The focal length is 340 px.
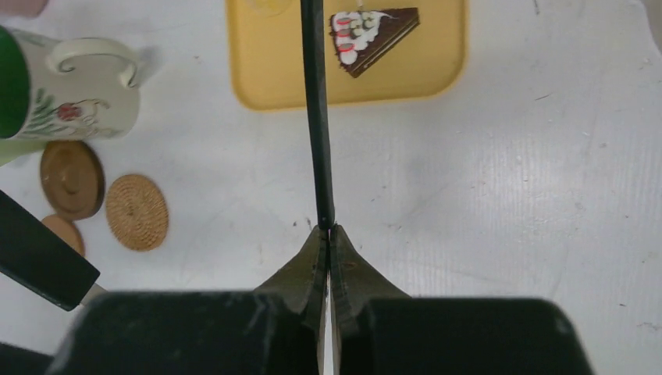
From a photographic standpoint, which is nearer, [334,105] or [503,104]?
[503,104]

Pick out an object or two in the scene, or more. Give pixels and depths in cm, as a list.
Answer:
- brown coasters (137, 212): 41.2 cm
- patterned mug (71, 87): 31.9 cm
- chocolate cake slice (374, 35): 26.3 cm
- yellow tray (258, 70): 33.6 cm

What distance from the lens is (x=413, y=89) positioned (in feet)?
0.955

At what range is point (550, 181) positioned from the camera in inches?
10.53

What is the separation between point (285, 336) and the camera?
3.9cm

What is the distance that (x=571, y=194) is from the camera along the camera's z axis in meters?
0.264

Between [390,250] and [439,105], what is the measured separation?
0.452 feet

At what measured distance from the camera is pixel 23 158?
478 mm

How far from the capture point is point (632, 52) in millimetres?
240

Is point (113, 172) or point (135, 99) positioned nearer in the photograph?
point (135, 99)

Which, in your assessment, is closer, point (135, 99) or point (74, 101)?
point (74, 101)

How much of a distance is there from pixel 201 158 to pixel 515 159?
31.4cm

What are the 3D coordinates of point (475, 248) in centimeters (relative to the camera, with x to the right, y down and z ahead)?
(12.5, 5.0, 29.4)

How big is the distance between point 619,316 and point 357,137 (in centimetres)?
25.7

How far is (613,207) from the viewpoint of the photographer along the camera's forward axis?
25.6 centimetres

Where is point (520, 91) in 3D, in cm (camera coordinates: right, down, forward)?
(15.0, -7.9, 26.6)

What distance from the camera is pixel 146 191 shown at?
0.404 m

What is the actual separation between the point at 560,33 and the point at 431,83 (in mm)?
98
